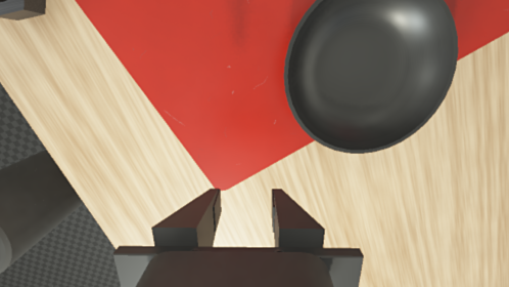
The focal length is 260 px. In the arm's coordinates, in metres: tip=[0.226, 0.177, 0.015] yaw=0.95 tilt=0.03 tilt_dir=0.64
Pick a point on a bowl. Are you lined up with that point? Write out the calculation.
Bowl: pixel (370, 62)
Spot straight below the gripper: (248, 157)
Offset right in the image ≈ 0.098 m
Offset up in the image ≈ 0.081 m
Image right, in the arm's axes = (cos(yaw), sin(yaw)) = (cos(0.95), sin(0.95)) = (0.582, 0.813)
Image up, in the arm's axes = (-sin(yaw), cos(yaw)) = (-0.813, 0.582)
Move = offset right × image right + offset up × image up = 0.098 × (0.582, 0.813) + 0.081 × (-0.813, 0.582) = (-0.009, 0.127) m
Target = tip + move = (0.226, 0.177) + (-0.009, 0.127) = (0.217, 0.304) m
Length of the move = √((-0.009)² + 0.127²) = 0.127 m
Lined up (within 0.02 m)? 0.127 ≥ 0.02, so no
